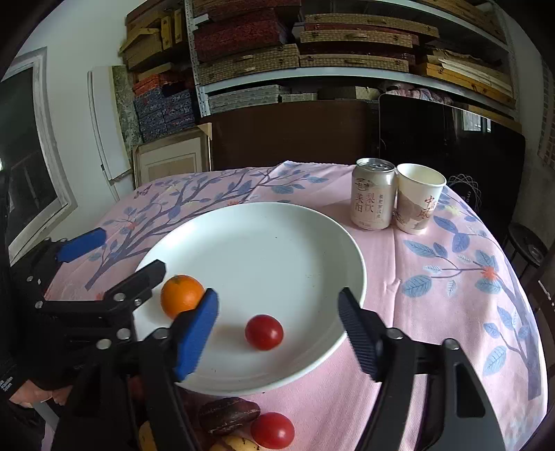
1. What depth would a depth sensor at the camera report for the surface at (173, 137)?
105.3 cm.
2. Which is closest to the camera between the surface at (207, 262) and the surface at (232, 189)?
It looks like the surface at (207, 262) is nearer.
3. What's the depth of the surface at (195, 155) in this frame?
I'd estimate 106.5 cm.
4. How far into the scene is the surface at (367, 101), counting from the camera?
The camera is 78.8 cm from the surface at (367, 101).
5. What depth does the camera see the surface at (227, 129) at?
Somewhere near 101.6 cm.
